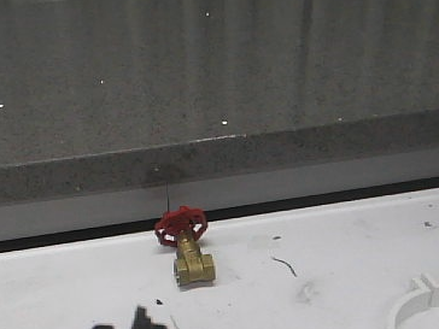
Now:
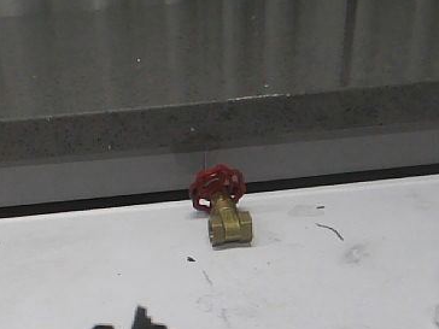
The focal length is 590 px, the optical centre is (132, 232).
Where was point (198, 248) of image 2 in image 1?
[165, 289]
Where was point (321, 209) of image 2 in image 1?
[277, 239]
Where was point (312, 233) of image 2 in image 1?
[269, 268]
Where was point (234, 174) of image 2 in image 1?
[197, 215]
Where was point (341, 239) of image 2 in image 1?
[295, 275]
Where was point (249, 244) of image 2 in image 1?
[211, 283]
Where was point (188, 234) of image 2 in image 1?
[155, 272]
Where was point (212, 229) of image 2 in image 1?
[178, 271]
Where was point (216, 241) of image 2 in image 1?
[181, 282]
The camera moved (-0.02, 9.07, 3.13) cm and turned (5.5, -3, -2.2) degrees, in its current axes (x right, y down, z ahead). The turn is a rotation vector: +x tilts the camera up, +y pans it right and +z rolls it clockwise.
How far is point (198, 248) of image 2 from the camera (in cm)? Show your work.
Same point in image 1: (165, 289)
Lens distortion: small
Corrected for the turn = (165, 289) rotated by (-5.5, 3, 2.2) degrees = (193, 349)
Shift in y = 349 − 248 = 101 px
Pixels from centre = 349 − 232 = 117 px
Depth = (focal length × move down − pixels from centre × move ahead) / shift = (590 × 9.07 − 117 × 3.13) / 101 = (5351.3 − 366.21) / 101 = 4985.09 / 101 = 49.4 cm
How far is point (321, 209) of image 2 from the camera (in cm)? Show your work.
Same point in image 1: (277, 239)
Lens distortion: small
Corrected for the turn = (277, 239) rotated by (-5.5, 3, 2.2) degrees = (310, 303)
Shift in y = 303 − 209 = 94 px
Pixels from centre = 303 − 232 = 71 px
Depth = (focal length × move down − pixels from centre × move ahead) / shift = (590 × 9.07 − 71 × 3.13) / 94 = (5351.3 − 222.23) / 94 = 5129.07 / 94 = 54.6 cm
